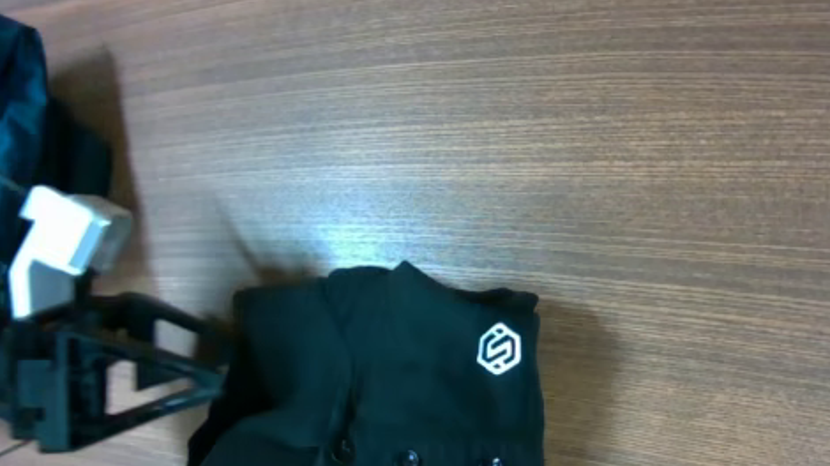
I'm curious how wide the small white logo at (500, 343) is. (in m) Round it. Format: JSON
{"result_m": 0.02}
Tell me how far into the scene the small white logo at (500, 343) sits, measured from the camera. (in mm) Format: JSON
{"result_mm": 285}
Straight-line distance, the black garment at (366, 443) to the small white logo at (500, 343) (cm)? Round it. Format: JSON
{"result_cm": 9}
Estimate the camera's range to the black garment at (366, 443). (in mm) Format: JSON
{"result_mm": 302}
